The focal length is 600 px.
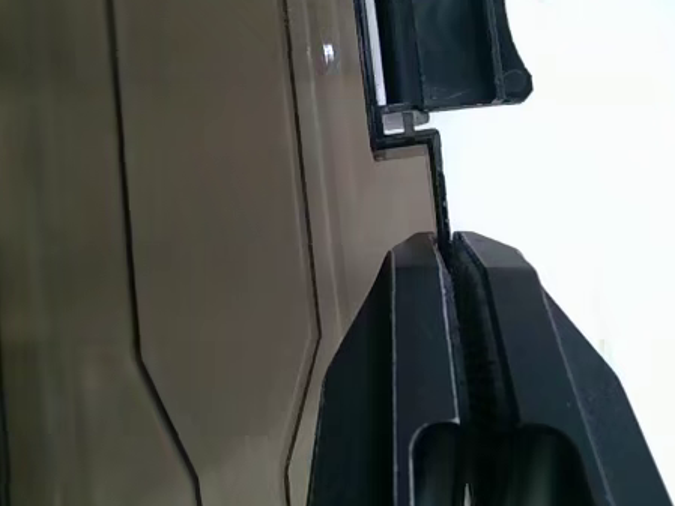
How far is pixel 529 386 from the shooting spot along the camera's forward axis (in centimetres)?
6.1

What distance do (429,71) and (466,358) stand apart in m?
0.052

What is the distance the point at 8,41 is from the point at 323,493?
117mm

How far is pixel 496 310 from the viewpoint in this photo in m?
0.068

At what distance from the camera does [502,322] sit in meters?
0.067

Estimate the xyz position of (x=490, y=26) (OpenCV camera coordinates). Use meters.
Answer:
(0.026, -0.038, 0.097)

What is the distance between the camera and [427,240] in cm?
9.5

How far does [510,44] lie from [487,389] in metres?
0.062

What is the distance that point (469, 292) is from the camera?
0.244 ft

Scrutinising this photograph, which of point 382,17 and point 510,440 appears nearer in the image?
point 510,440

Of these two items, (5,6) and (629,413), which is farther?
(5,6)

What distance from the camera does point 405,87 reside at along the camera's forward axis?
0.098 meters

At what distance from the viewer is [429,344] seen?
67 millimetres

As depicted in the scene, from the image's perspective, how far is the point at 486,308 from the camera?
0.069 meters

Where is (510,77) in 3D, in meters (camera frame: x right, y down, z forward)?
(0.029, -0.030, 0.097)

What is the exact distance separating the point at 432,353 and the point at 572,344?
0.62 inches

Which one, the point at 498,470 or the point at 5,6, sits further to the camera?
the point at 5,6

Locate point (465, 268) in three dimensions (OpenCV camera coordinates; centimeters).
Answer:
(1.7, 0.2, 7.8)

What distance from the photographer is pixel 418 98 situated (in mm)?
98

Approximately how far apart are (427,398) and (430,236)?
0.140 ft
